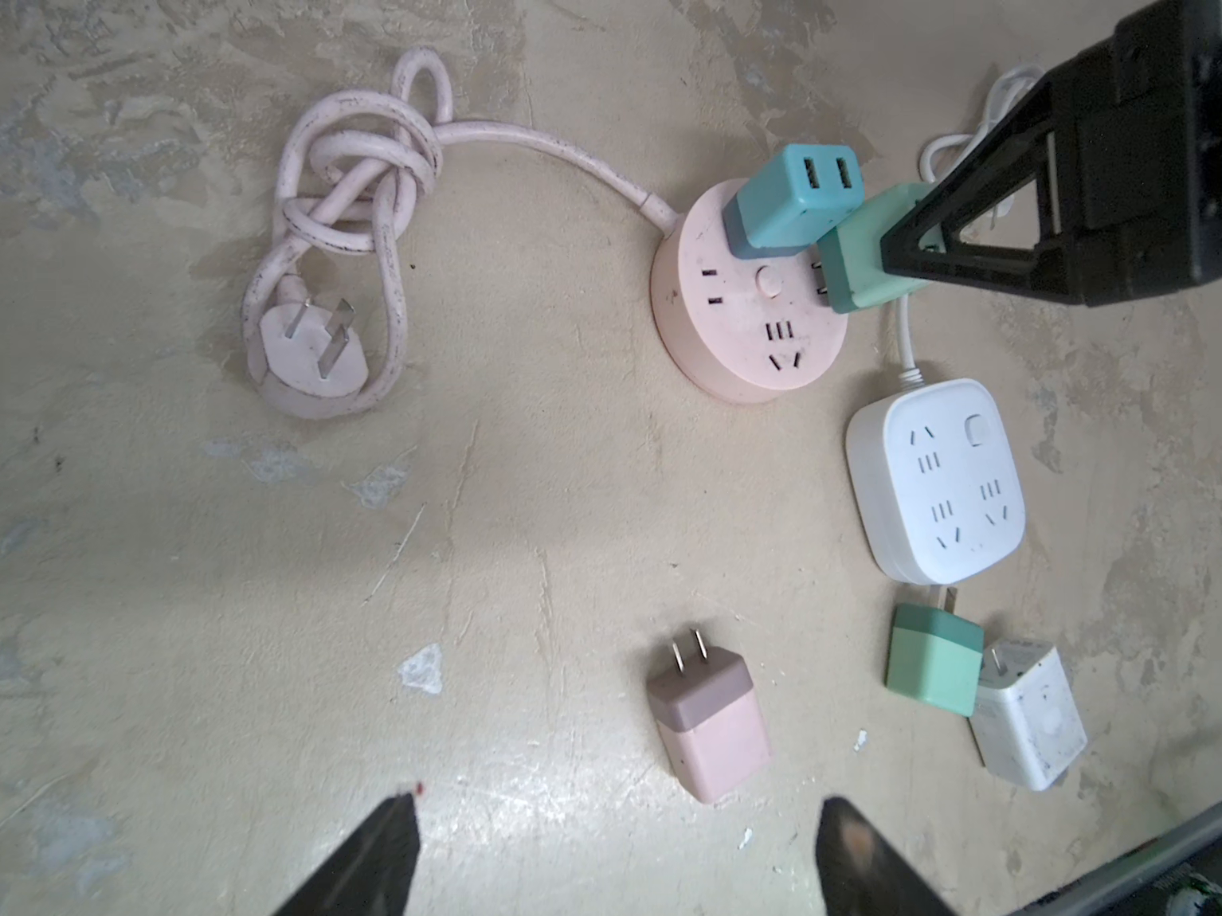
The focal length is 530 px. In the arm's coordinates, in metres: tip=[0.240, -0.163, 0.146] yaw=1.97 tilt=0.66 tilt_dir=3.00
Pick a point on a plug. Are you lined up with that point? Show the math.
Plug: at (704, 705)
Going straight down, the gripper lands at: (490, 623)
Gap right in the picture ≈ 0.083 m
Gap up in the picture ≈ -0.033 m
Picture right, in the arm's axes = (cos(yaw), sin(yaw)) = (cos(1.97), sin(1.97)) = (-0.389, 0.921)
Picture up, in the arm's axes = (-sin(yaw), cos(yaw)) = (-0.921, -0.389)
Move = gap right × picture right + gap up × picture up = 0.083 × (-0.389, 0.921) + (-0.033) × (-0.921, -0.389) = (-0.002, 0.089) m
Target = tip + move = (0.240, -0.163) + (-0.002, 0.089) = (0.238, -0.074) m
Length of the move = √((-0.002)² + 0.089²) = 0.089 m
Lined up (within 0.02 m)? 0.089 ≥ 0.02, so no
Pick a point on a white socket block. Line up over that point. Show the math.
White socket block: at (1028, 728)
Going straight down, the gripper lands at: (490, 623)
Gap right in the picture ≈ 0.278 m
Gap up in the picture ≈ -0.066 m
Picture right, in the arm's axes = (cos(yaw), sin(yaw)) = (cos(1.97), sin(1.97)) = (-0.389, 0.921)
Picture up, in the arm's axes = (-sin(yaw), cos(yaw)) = (-0.921, -0.389)
Move = gap right × picture right + gap up × picture up = 0.278 × (-0.389, 0.921) + (-0.066) × (-0.921, -0.389) = (-0.047, 0.282) m
Target = tip + move = (0.240, -0.163) + (-0.047, 0.282) = (0.193, 0.119) m
Length of the move = √((-0.047)² + 0.282²) = 0.286 m
Lined up before moving (within 0.02 m)? 0.286 ≥ 0.02, so no
